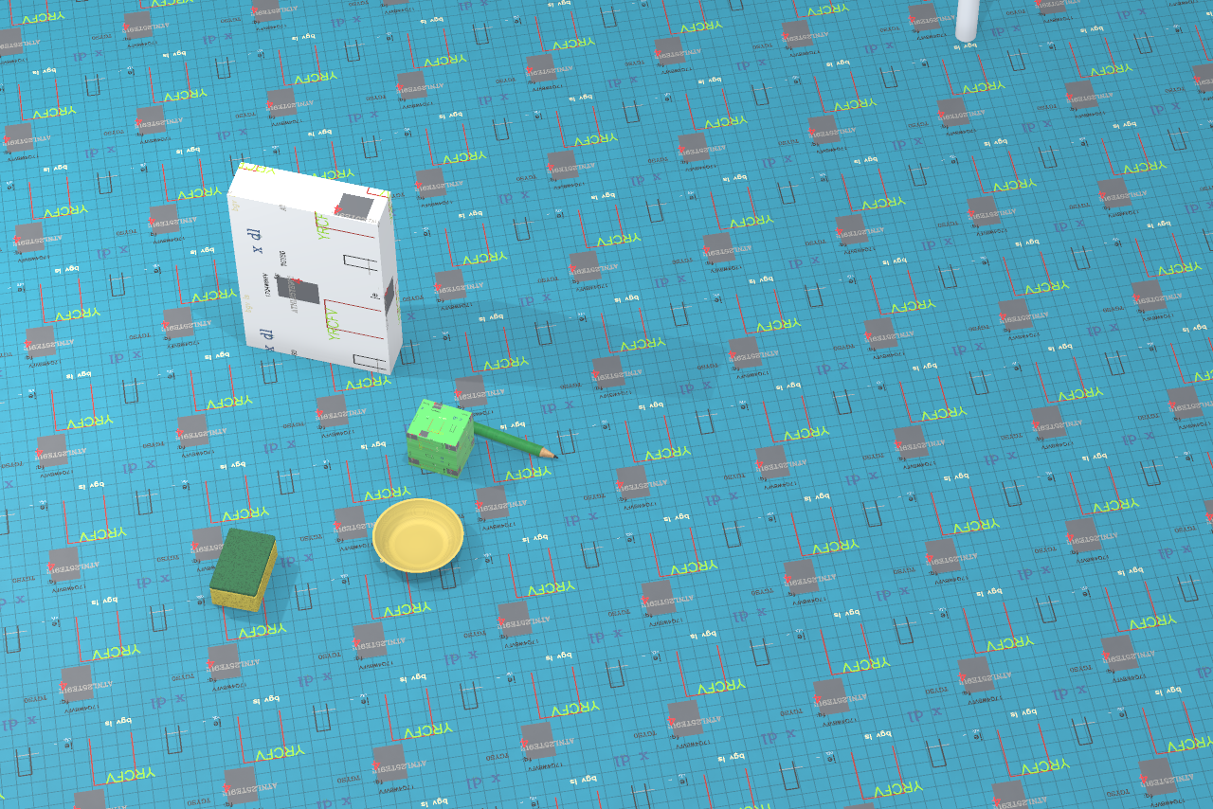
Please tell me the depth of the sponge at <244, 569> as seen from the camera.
14.9 ft.
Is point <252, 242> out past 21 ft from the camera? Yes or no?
No.
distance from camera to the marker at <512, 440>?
15.4 ft.
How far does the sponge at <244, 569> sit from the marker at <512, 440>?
1.2 ft.
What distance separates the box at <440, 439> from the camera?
15.2 ft.
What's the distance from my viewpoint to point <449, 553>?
15.1 ft.
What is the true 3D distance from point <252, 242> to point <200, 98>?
1.6 ft.
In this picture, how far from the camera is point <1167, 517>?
15.2 ft.
